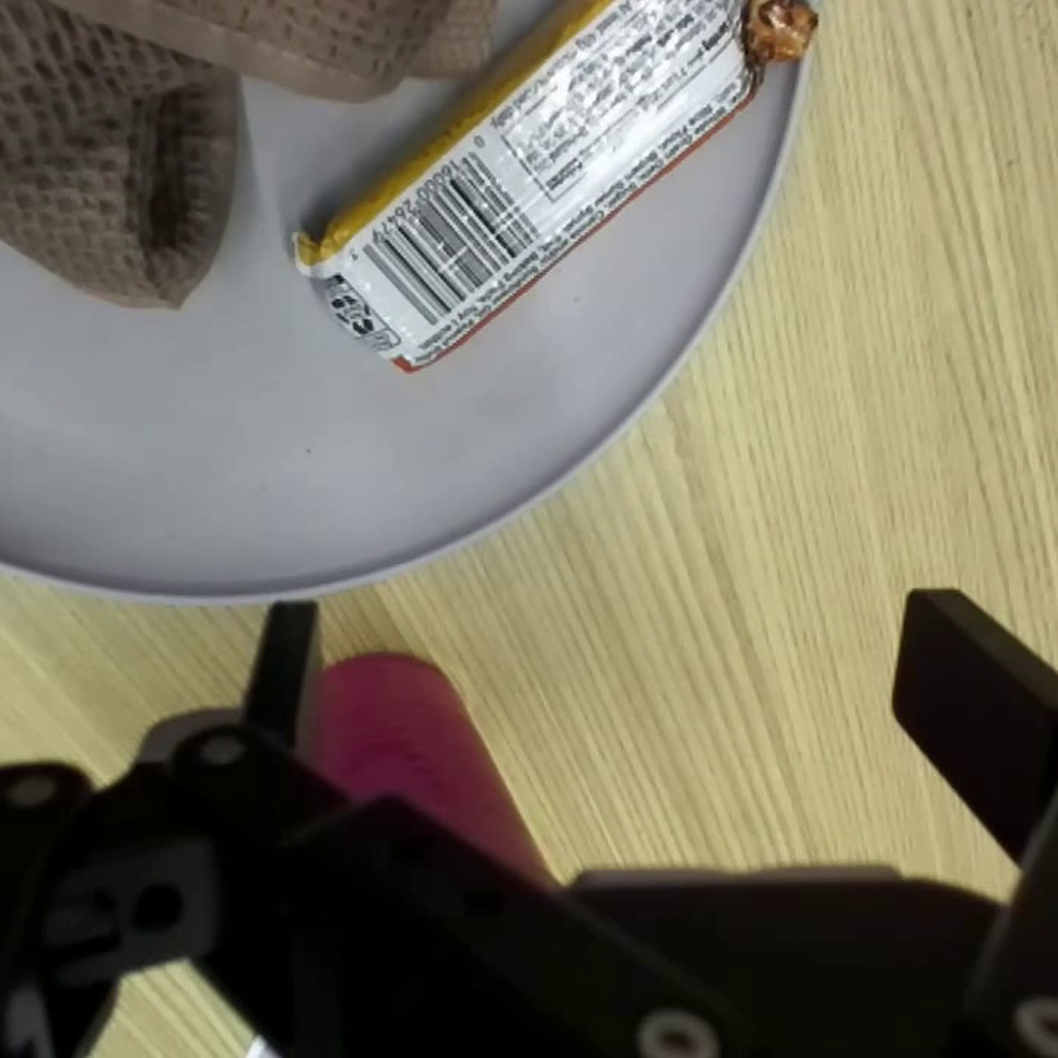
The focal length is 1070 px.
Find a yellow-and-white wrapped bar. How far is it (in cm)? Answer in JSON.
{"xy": [519, 177], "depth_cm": 23.1}
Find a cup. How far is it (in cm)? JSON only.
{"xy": [416, 735], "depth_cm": 29.4}
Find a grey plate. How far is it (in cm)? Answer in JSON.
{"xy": [165, 484], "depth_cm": 28.2}
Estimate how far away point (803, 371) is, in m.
0.30
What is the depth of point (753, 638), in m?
0.35
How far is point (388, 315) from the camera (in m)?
0.24
